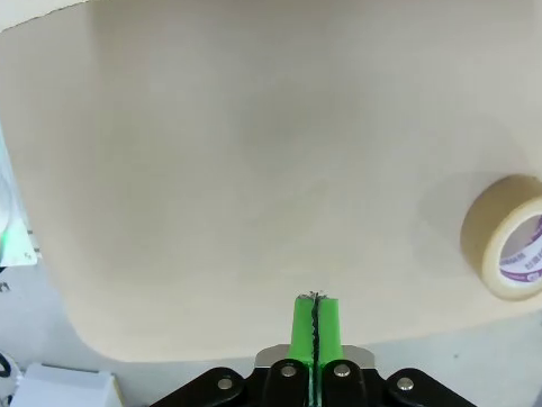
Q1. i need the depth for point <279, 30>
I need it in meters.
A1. 0.287 m

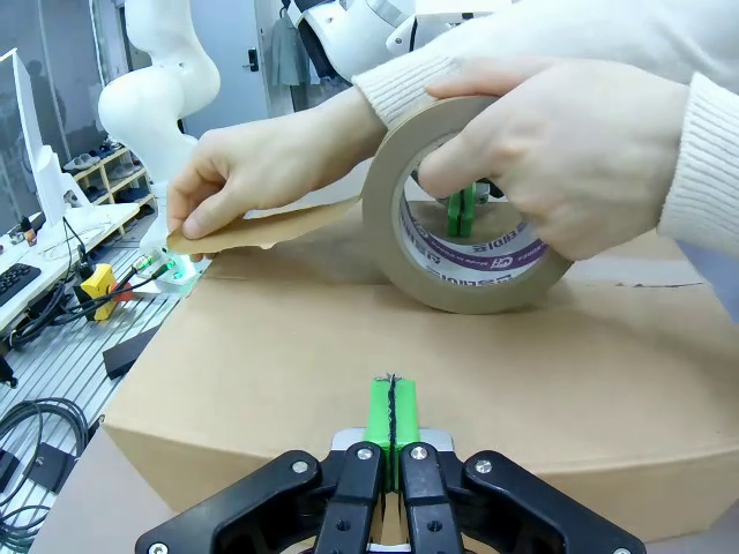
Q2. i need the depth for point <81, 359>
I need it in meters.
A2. 0.580 m

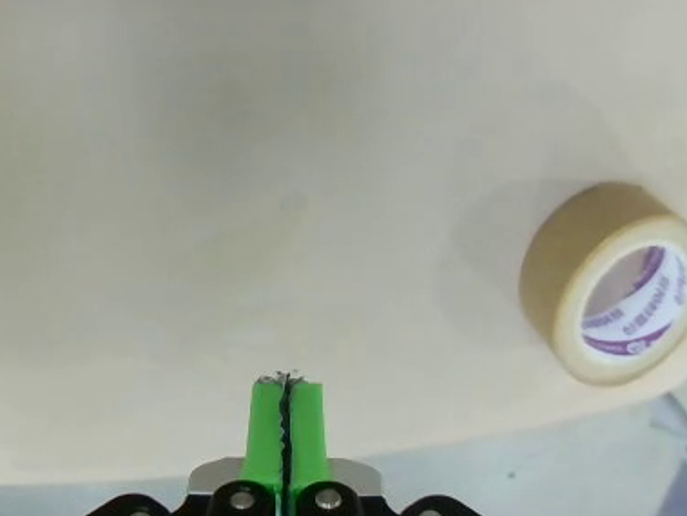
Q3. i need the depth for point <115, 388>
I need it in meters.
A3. 0.377 m

